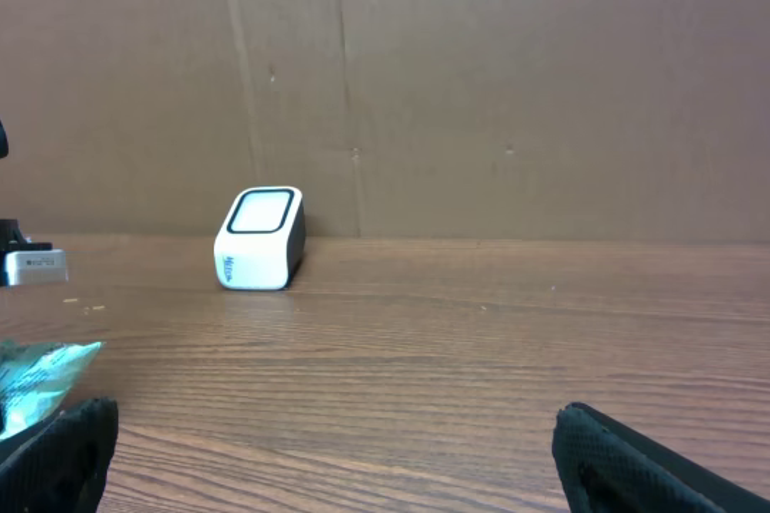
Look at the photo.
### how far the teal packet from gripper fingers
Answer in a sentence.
The teal packet is 305 millimetres away.

